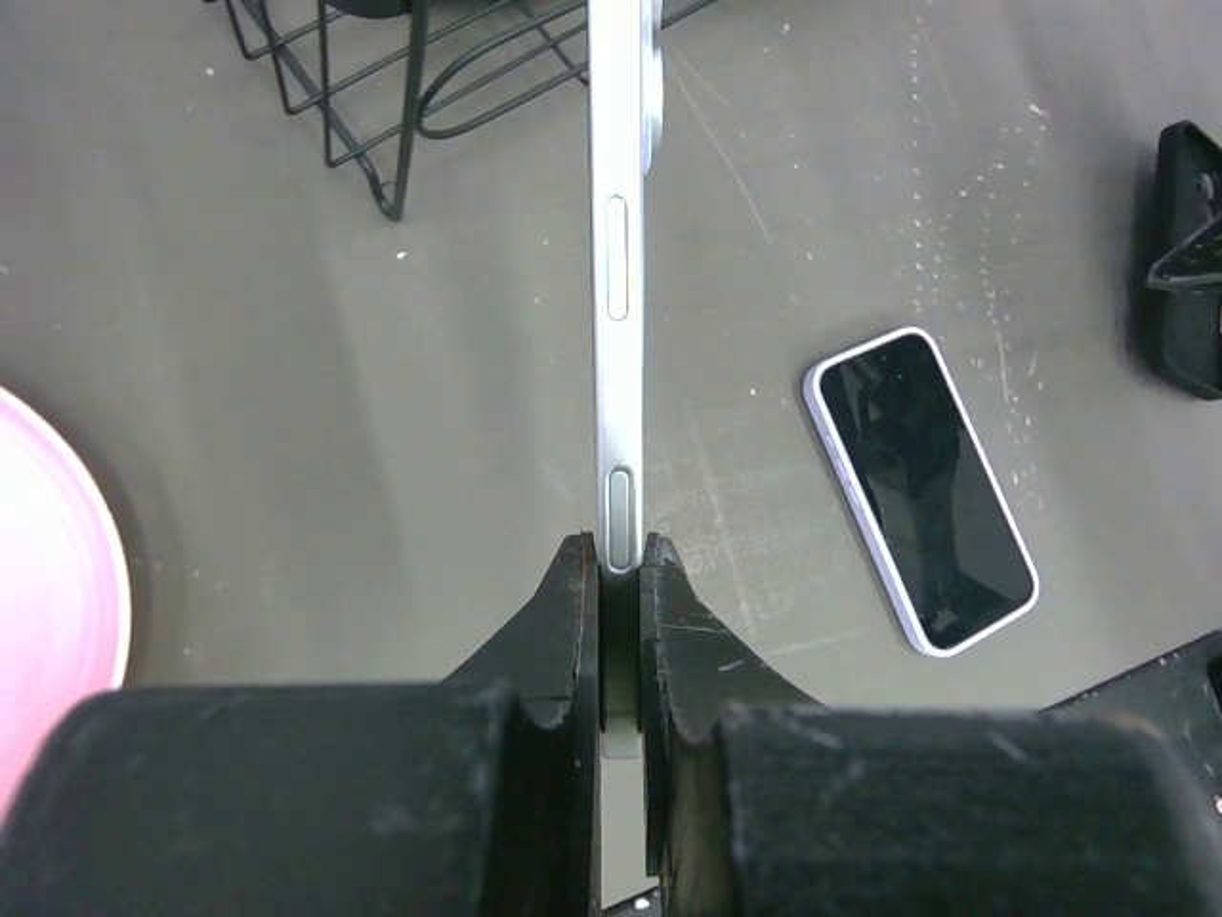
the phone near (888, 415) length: 6.0 in
